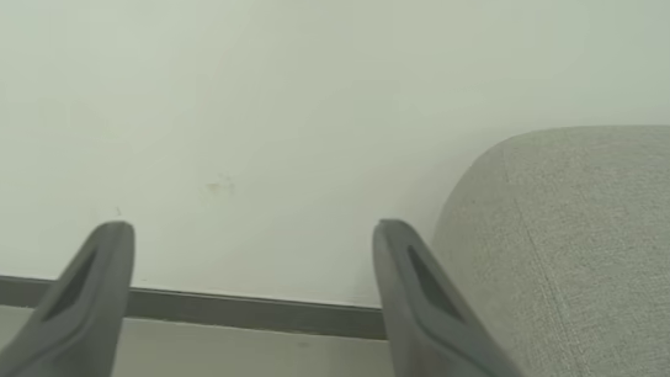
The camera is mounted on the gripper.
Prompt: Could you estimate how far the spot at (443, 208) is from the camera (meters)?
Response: 0.628

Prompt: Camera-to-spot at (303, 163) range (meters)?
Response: 0.669

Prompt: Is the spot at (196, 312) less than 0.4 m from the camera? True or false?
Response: false

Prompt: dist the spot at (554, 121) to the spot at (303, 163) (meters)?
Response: 0.258

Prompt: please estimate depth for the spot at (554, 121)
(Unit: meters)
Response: 0.620

